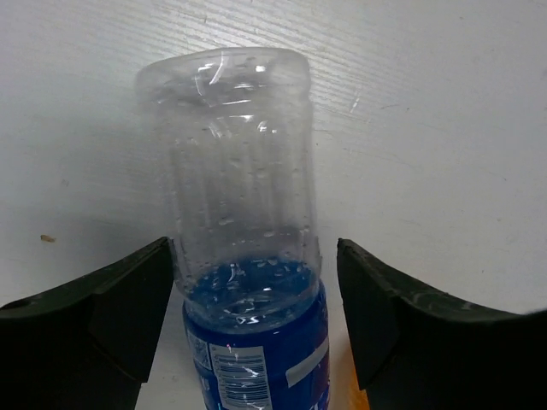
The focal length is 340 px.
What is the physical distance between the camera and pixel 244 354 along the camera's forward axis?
0.118m

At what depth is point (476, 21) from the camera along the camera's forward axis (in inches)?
6.64

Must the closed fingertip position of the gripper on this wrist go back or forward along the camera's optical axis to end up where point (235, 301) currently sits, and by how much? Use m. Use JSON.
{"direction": "back", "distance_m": 0.027}

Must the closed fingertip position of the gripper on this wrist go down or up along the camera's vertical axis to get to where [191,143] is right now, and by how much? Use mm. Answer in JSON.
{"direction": "up", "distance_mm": 48}

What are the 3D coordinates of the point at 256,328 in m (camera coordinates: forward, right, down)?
(0.118, -0.004, 0.042)

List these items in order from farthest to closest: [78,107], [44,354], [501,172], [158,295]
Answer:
1. [501,172]
2. [78,107]
3. [158,295]
4. [44,354]

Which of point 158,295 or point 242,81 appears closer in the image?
point 158,295

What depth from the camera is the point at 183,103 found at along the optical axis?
0.155 m

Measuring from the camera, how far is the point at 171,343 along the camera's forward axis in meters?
0.187

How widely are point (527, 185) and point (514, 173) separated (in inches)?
0.51

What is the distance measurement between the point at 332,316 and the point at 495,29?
0.583 feet

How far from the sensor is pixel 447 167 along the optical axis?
0.187 m

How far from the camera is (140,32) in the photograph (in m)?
0.145

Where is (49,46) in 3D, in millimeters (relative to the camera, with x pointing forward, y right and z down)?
(141, -92, -69)

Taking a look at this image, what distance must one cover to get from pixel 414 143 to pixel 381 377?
0.130 metres

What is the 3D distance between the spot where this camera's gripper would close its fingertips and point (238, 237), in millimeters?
24

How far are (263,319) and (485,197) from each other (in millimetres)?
159

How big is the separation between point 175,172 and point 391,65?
0.120m

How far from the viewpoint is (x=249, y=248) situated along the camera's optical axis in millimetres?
174

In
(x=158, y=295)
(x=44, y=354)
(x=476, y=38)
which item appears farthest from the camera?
(x=476, y=38)

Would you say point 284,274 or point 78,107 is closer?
point 284,274

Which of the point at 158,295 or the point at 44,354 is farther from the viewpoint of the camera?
the point at 158,295

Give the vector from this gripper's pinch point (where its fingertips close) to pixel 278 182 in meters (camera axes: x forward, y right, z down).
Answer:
(0.020, 0.011, -0.030)

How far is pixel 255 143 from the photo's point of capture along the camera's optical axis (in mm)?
162

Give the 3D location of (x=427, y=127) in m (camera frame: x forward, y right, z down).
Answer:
(0.179, 0.086, -0.043)

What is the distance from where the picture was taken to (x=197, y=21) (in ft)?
0.485

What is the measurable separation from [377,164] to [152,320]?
13.3 centimetres
